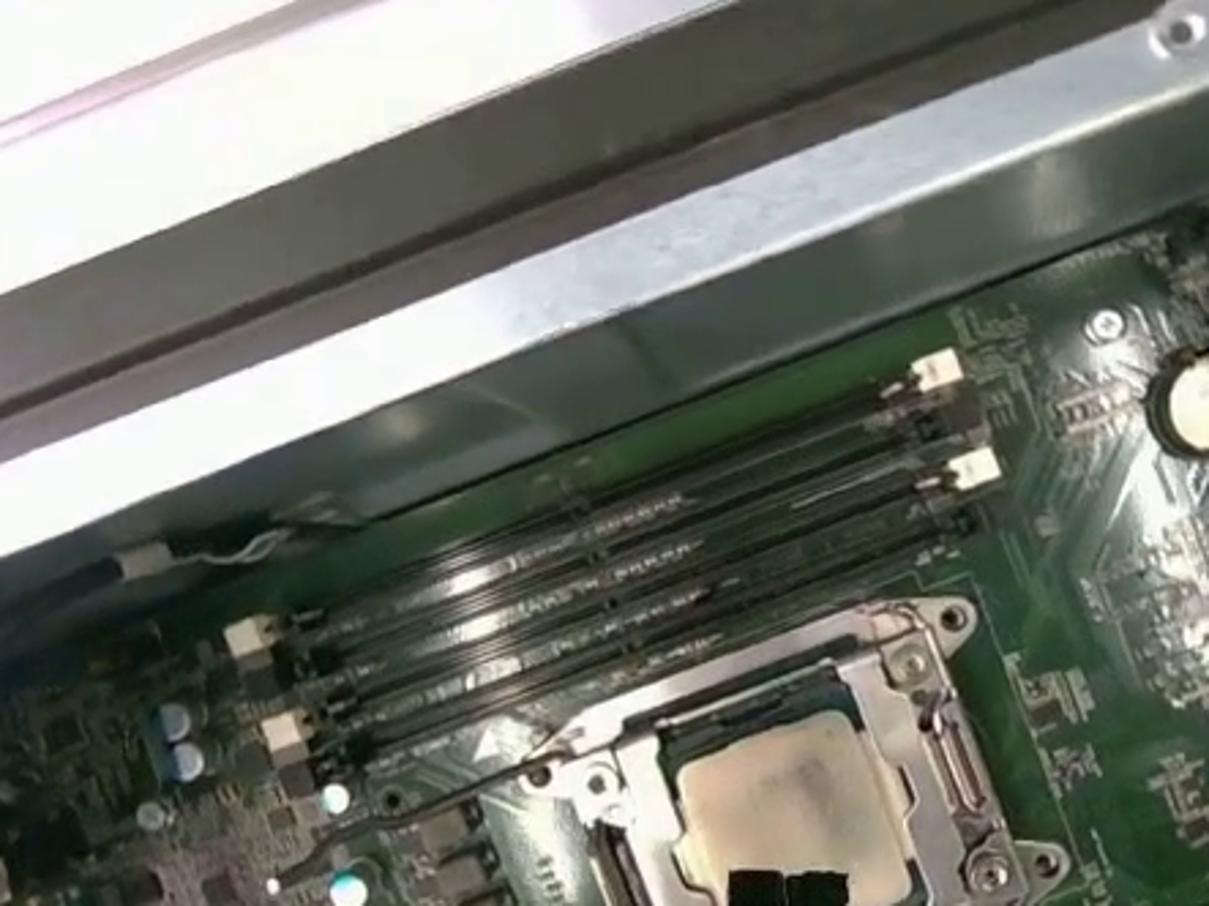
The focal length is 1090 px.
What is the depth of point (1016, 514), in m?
0.23
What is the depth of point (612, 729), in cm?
22.8
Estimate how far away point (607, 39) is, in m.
0.26
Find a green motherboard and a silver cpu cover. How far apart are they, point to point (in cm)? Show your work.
Green motherboard: at (1161, 593), depth ≈ 22.8 cm
Silver cpu cover: at (803, 751), depth ≈ 22.1 cm
Offset in the image plane ≈ 8.3 cm
Depth offset = 22.8 − 22.1 = 0.7 cm
Straight-line distance = √(offset in the image plane² + depth offset²) = √(8.3² + 0.7²) = 8.3 cm
